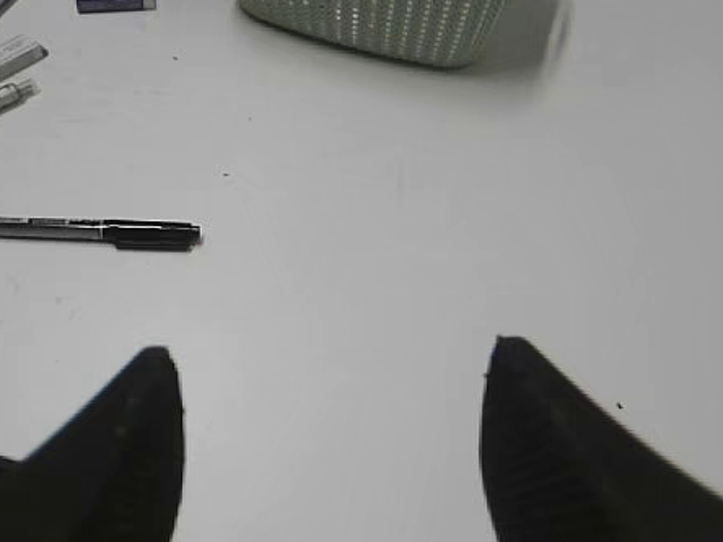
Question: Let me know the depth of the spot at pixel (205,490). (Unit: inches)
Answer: 13.4 inches.

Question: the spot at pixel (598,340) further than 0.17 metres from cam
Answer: Yes.

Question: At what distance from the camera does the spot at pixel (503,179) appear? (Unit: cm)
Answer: 45.4 centimetres.

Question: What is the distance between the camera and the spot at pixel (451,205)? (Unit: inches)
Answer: 17.3 inches.

